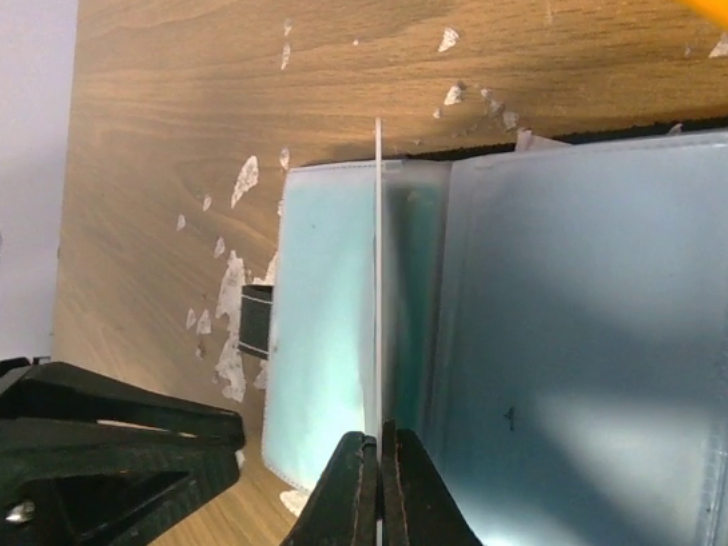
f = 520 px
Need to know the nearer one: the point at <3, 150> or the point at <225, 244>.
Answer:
The closer one is the point at <225, 244>.
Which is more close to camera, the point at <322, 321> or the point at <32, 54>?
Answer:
The point at <322, 321>.
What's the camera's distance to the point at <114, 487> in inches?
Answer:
Roughly 7.0 in.
